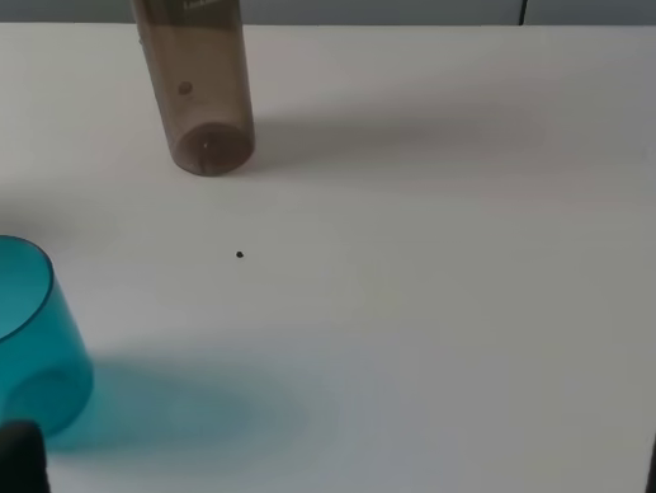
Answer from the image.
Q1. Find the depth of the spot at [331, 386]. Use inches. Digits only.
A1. 16.8

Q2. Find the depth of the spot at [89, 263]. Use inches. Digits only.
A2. 19.5

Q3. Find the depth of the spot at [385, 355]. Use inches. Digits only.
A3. 17.3

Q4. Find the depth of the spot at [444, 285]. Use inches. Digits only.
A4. 18.7

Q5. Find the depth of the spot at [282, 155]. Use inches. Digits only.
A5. 22.4

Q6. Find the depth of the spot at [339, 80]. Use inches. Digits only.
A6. 25.0

